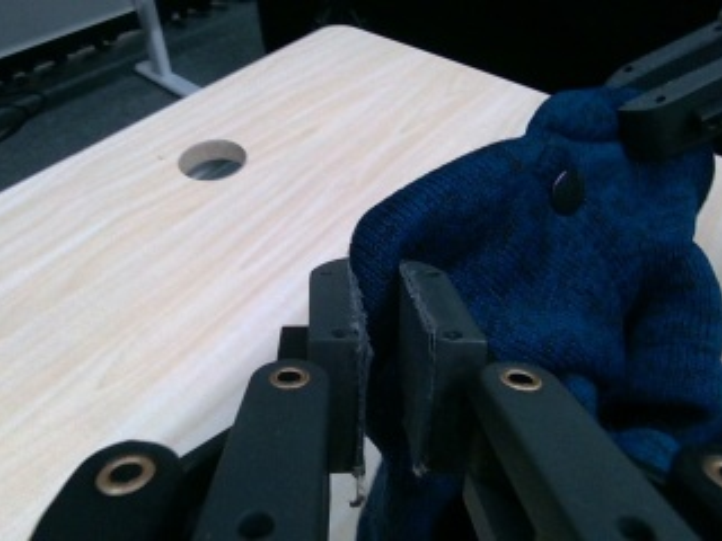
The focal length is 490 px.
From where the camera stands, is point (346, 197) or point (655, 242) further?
point (346, 197)

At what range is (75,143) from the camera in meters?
1.473

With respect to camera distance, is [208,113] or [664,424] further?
[208,113]

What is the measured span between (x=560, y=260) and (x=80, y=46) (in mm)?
2230

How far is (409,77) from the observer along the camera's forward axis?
443 mm

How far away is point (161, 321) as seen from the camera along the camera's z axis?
26.1 centimetres

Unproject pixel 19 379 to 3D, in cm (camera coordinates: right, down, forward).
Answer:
(-17.1, 5.5, 23.4)

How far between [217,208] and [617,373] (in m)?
0.266

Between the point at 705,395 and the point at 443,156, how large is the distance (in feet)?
0.880

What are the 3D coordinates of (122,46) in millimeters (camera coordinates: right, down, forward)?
(-953, -899, 1895)

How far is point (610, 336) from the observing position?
114mm

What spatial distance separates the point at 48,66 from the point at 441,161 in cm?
198.6

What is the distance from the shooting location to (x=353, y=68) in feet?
1.483

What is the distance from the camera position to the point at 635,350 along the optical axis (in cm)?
13.0

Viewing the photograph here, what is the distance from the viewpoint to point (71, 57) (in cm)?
181.2

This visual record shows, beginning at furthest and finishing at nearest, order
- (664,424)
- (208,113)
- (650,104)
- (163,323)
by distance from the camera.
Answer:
(208,113)
(163,323)
(650,104)
(664,424)

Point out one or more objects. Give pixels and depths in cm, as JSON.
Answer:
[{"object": "dark button", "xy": [565, 188], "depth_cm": 12.1}]

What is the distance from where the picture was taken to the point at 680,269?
0.454 feet
